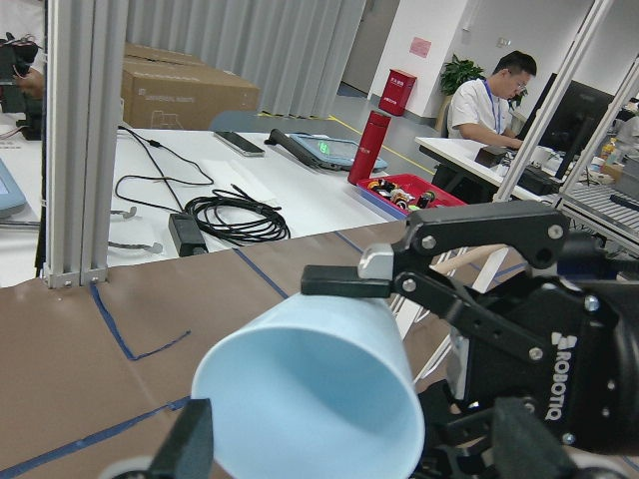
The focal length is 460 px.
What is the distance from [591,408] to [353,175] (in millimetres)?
1223

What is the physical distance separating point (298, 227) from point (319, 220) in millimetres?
81

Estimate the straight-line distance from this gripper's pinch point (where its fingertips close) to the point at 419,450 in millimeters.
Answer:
27

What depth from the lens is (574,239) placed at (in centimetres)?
22.8

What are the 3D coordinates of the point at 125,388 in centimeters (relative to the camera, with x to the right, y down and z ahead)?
(-20.1, 15.0, 47.2)

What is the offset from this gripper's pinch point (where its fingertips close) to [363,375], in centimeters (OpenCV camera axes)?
(0.7, 0.4, 5.2)

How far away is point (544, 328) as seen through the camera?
20.1cm

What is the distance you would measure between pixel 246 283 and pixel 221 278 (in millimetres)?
37

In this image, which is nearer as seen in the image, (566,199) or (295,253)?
(295,253)

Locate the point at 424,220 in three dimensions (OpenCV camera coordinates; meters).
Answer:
(0.044, -0.009, 0.198)

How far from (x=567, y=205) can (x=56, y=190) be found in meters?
1.741

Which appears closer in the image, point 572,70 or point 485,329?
point 485,329

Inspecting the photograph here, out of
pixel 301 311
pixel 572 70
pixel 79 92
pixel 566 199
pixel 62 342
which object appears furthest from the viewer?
pixel 566 199

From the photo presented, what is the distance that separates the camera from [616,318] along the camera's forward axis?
0.189m

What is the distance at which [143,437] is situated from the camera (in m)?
0.432

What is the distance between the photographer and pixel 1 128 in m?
1.036

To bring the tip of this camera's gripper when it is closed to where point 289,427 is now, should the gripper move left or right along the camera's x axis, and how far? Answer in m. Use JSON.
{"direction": "left", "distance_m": 0.026}

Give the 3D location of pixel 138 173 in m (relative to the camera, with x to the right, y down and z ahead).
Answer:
(-0.418, -0.156, 1.054)

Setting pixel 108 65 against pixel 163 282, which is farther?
pixel 163 282

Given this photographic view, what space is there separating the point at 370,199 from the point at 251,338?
1135 mm

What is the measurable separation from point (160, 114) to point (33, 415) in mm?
2727

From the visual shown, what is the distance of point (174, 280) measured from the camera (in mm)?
640

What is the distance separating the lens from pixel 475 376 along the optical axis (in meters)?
0.210

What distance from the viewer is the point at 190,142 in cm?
130.8

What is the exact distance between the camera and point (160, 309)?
1.916 feet

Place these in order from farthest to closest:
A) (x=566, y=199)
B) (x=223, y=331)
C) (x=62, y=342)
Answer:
(x=566, y=199) → (x=223, y=331) → (x=62, y=342)

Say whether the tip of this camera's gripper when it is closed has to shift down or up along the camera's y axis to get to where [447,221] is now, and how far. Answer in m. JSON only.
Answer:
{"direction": "up", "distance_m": 0.066}
